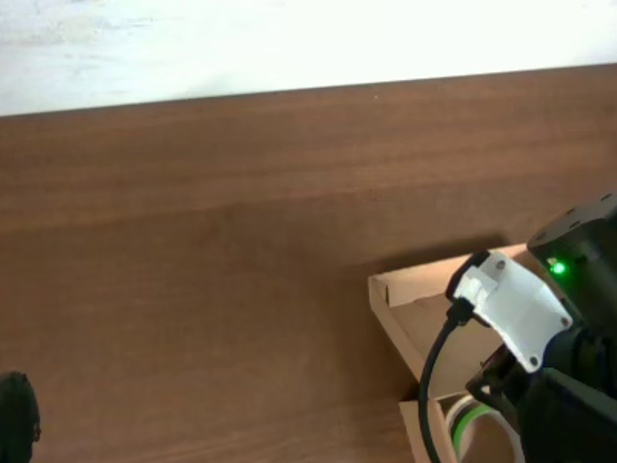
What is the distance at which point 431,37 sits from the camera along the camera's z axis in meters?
0.587

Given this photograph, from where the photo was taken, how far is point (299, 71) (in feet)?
1.984

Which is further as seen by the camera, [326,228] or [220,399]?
[326,228]

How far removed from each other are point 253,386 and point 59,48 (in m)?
0.401

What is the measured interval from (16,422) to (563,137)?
0.701 meters

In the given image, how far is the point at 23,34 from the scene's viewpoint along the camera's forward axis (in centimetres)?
47.3

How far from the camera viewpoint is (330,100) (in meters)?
0.636

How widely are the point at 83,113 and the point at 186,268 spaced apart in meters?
0.237

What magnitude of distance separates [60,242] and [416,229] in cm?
40.0

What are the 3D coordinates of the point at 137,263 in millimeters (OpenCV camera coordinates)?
(-186, 35, 537)

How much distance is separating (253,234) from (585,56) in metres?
0.511

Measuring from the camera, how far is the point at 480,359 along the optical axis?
1.543 ft

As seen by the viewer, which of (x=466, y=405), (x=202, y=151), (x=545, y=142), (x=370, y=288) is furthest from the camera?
(x=545, y=142)

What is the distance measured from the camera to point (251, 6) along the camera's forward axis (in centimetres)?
49.4

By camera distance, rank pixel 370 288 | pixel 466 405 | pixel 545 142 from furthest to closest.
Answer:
pixel 545 142, pixel 370 288, pixel 466 405

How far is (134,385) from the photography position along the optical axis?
495mm

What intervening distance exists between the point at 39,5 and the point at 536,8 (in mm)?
526

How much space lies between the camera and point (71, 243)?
0.537 meters

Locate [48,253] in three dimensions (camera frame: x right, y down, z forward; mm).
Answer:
(-283, 23, 530)

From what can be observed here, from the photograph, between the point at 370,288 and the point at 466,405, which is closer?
the point at 466,405

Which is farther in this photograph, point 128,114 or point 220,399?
point 128,114

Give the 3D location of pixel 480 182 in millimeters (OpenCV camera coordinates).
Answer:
(210, -61, 618)

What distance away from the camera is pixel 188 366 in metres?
0.507
